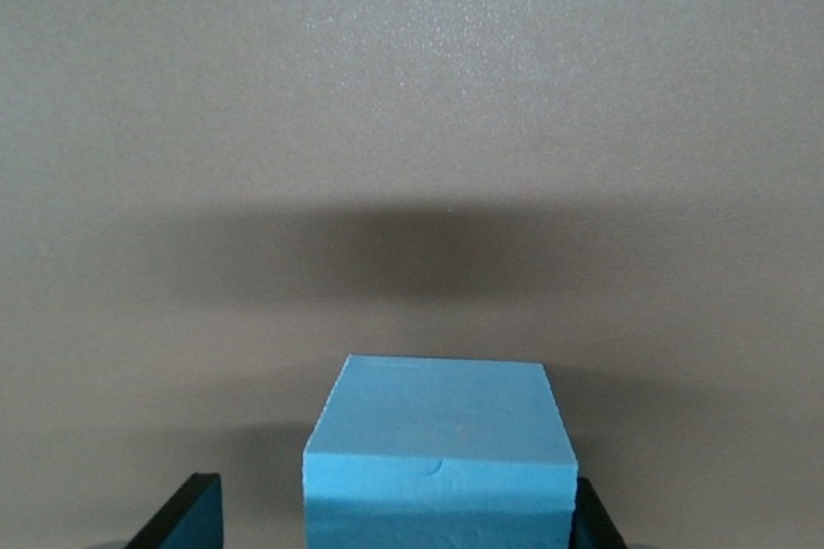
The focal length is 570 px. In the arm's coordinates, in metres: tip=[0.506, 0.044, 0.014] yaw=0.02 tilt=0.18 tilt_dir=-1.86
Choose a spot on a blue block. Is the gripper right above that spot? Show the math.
Blue block: at (437, 472)
Spot straight below the gripper: (392, 488)
Offset right in the image ≈ 0.015 m
Offset up in the image ≈ 0.030 m
Image right, in the arm's axes = (cos(yaw), sin(yaw)) = (cos(0.02), sin(0.02)) = (1.000, 0.020)
Image up, in the arm's axes = (-sin(yaw), cos(yaw)) = (-0.020, 1.000)
Move = offset right * image right + offset up * image up = 0.015 * (1.000, 0.020) + 0.030 * (-0.020, 1.000) = (0.014, 0.030) m
New position = tip + move = (0.506, 0.044) + (0.014, 0.030) = (0.520, 0.074) m
Length of the move = sqrt(0.014^2 + 0.030^2) = 0.033 m
Lined up (within 0.02 m)? 0.033 >= 0.02, so no
